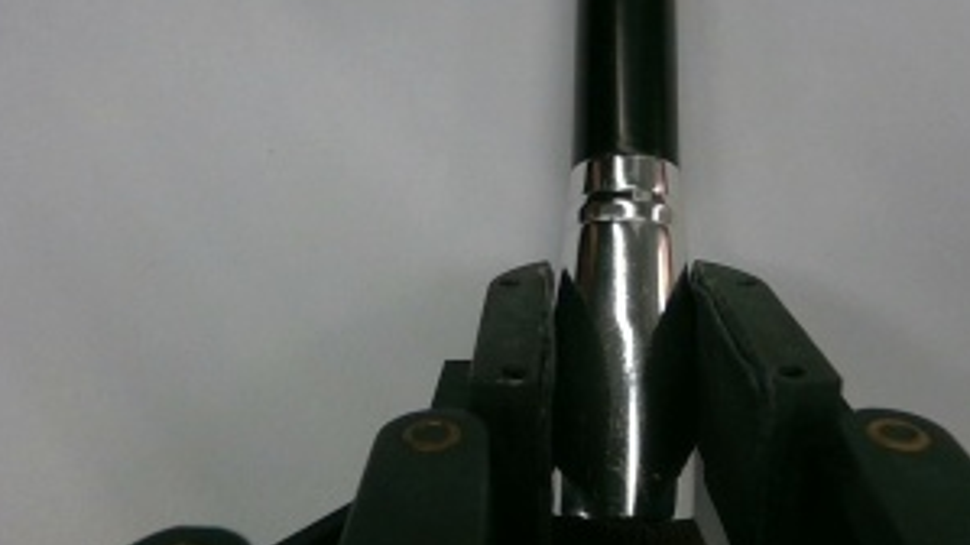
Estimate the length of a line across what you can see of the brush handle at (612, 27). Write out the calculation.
Actual size ≈ 1.3 cm
Edges: (579, 27), (673, 27)
Size in pixels = 673 - 579 = 94 px
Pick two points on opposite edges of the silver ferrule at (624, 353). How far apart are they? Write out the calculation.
Actual size ≈ 4.2 cm
Edges: (624, 157), (624, 517)
Size in pixels = 517 - 157 = 360 px
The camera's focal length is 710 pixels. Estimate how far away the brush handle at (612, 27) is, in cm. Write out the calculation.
Depth = focal length · actual size / size in pixels = 710 · 1.3 / 94 = 9.8 cm
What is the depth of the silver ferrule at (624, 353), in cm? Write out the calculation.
Depth = focal length · actual size / size in pixels = 710 · 4.2 / 360 = 8.3 cm
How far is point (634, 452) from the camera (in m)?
0.077
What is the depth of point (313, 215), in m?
0.120
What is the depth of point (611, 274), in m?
0.083
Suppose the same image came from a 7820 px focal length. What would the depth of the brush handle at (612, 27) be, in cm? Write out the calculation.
Depth = focal length · actual size / size in pixels = 7820 · 1.3 / 94 = 108.1 cm
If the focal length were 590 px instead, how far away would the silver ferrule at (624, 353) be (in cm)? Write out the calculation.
Depth = focal length · actual size / size in pixels = 590 · 4.2 / 360 = 6.9 cm
